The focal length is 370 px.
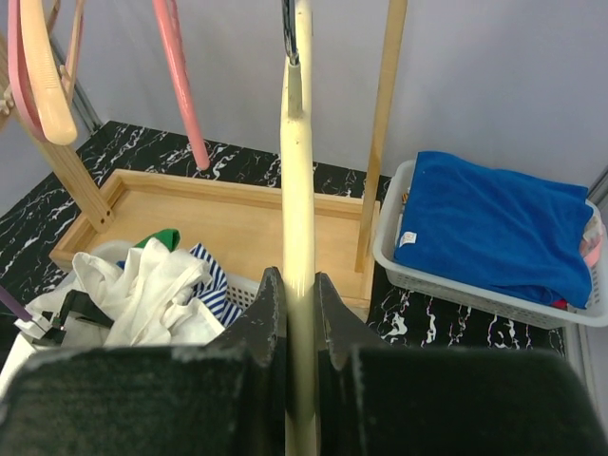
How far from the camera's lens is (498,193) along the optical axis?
62.5 centimetres

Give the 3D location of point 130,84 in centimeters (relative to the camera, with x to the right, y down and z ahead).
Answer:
(-42.1, -35.2, 87.7)

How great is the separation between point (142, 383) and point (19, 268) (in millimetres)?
853

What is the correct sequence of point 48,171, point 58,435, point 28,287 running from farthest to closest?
point 48,171, point 28,287, point 58,435

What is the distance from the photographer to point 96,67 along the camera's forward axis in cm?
87.2

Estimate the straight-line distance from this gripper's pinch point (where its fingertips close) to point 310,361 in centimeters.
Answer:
4.1

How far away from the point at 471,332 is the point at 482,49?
1.487ft

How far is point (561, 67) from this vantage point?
22.28 inches

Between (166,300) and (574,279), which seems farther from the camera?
(574,279)

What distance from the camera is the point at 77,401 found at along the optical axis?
3.1 centimetres

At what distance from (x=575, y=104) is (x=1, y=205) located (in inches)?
44.43

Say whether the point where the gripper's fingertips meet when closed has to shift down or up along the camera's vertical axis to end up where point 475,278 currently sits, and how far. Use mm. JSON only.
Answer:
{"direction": "down", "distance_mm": 50}

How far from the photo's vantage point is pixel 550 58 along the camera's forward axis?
561 millimetres

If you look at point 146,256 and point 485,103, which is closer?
point 146,256

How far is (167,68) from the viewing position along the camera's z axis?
808 millimetres

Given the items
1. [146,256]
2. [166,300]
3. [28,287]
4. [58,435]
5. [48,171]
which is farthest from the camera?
[48,171]

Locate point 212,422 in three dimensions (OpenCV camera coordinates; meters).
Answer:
(-0.010, 0.020, 0.039)

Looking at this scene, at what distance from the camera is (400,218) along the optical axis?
675 mm

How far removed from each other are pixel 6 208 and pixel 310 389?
3.136 ft

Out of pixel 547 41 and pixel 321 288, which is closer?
pixel 321 288

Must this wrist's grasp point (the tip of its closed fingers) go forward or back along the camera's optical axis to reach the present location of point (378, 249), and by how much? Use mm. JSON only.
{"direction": "forward", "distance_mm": 435}

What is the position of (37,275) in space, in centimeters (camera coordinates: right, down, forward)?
(-50.5, 8.0, 68.7)

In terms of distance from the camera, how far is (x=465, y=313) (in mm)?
626

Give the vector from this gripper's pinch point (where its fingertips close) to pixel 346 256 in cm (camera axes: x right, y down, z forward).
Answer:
(7.4, 2.5, 54.8)

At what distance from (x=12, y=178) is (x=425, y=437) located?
107.1cm

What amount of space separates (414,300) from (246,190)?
0.387m

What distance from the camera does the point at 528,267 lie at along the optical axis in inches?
21.66
